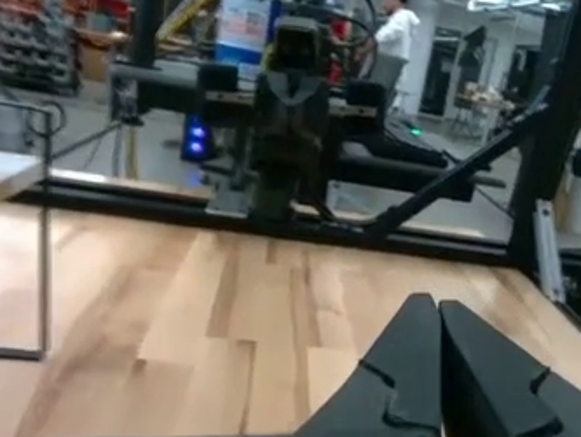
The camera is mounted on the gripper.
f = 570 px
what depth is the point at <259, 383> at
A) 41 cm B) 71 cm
A) 41 cm
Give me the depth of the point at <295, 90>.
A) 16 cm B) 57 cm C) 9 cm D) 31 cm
B) 57 cm
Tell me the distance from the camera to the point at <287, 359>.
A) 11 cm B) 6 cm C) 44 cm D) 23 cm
C) 44 cm
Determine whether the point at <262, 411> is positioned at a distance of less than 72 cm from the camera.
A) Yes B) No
A) Yes
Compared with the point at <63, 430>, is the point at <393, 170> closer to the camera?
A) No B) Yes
A) No
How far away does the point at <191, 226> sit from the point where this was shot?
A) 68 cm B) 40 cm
A) 68 cm
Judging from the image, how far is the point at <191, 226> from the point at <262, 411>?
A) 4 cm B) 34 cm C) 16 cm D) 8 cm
B) 34 cm
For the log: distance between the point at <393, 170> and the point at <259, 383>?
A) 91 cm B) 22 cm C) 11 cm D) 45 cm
D) 45 cm
